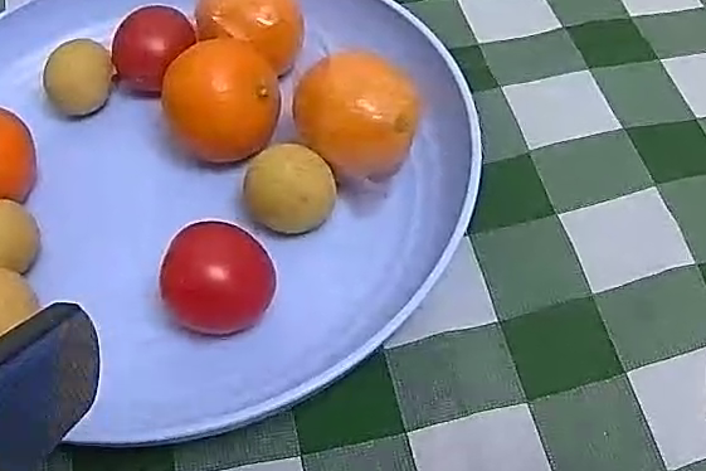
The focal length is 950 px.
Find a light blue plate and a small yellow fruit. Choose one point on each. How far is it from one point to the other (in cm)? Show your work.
Light blue plate: pixel (115, 193), depth ≈ 29.6 cm
Small yellow fruit: pixel (290, 187), depth ≈ 27.1 cm
Offset in the image plane ≈ 6.1 cm
Depth offset = 29.6 - 27.1 = 2.5 cm
Total distance = sqrt(offset in the image plane^2 + depth offset^2) = sqrt(6.1^2 + 2.5^2) = 6.6 cm
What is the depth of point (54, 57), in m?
0.312
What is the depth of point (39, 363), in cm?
11.1
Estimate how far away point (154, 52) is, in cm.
31.9
